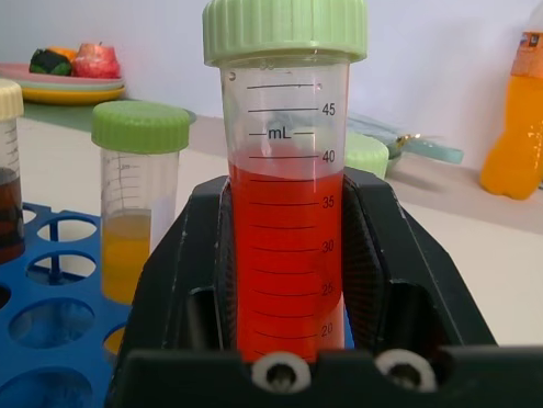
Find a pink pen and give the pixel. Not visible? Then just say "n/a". n/a
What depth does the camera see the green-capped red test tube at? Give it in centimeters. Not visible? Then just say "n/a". 8.7
